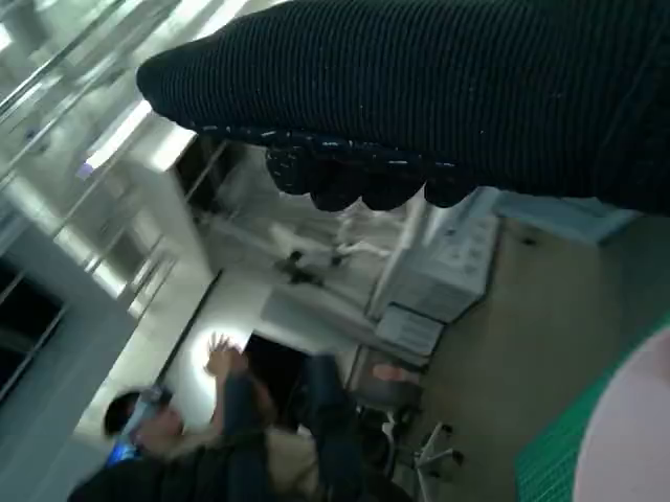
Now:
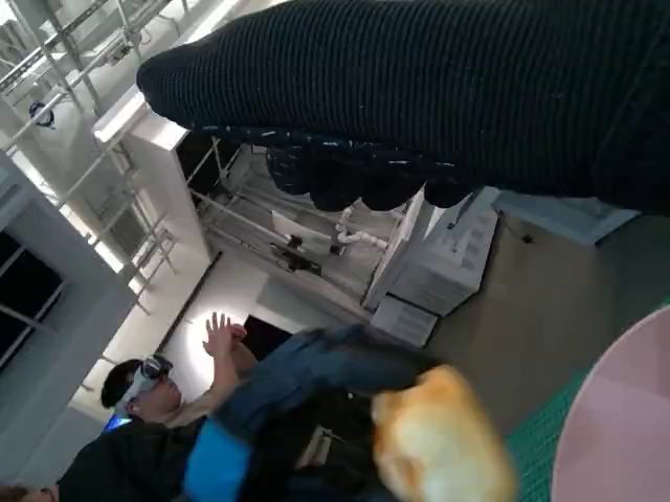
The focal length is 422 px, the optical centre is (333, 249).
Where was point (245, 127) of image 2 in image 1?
on the gripper
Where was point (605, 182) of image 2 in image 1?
on the gripper
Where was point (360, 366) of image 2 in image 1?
moved
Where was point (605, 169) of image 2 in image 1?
on the gripper
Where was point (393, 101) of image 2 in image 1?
moved
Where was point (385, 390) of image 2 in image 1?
moved
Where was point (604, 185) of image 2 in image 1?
on the gripper
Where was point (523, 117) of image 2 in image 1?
on the gripper
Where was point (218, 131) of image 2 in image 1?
on the gripper
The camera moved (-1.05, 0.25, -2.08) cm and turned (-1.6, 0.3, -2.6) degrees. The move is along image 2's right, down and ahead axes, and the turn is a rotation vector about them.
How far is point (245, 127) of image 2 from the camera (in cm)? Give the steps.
In image 1: it moves with the camera, so can't triangulate
Depth by eye ~ 9.5 cm
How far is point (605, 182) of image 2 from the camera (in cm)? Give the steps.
In image 1: it moves with the camera, so can't triangulate
Depth by eye ~ 7.6 cm
